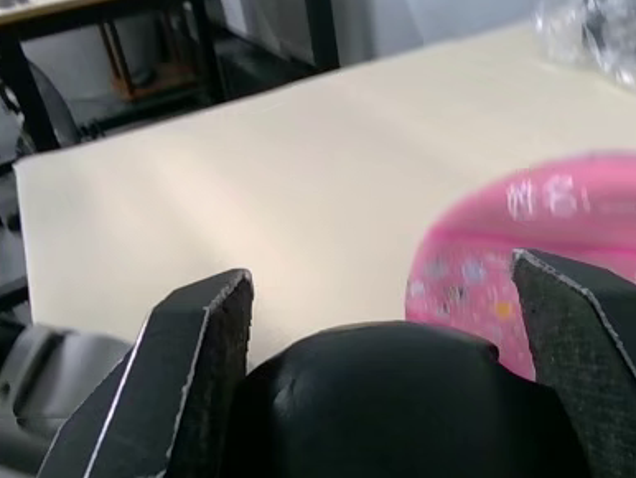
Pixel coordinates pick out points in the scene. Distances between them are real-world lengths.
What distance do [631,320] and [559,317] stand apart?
0.041 ft

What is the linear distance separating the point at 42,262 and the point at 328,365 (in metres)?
0.494

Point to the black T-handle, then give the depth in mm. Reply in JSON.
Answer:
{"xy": [411, 468], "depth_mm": 67}

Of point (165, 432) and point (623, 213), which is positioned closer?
point (165, 432)

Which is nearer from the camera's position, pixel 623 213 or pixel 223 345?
pixel 223 345

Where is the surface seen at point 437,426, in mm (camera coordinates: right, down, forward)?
(13, 21, 71)

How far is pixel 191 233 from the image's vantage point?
1.723 feet

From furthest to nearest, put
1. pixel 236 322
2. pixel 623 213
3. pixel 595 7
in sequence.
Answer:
1. pixel 595 7
2. pixel 623 213
3. pixel 236 322

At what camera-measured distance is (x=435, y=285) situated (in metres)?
0.259

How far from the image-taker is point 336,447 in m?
0.070

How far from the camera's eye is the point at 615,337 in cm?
6.7

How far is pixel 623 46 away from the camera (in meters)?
0.651

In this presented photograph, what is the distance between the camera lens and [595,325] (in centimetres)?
7.0

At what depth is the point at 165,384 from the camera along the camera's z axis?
6.5 centimetres

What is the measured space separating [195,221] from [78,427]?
0.484m

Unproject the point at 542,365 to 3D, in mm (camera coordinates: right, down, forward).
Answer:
(31, 18, 89)

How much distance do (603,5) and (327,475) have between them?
28.88 inches

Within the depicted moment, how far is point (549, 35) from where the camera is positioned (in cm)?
72.4
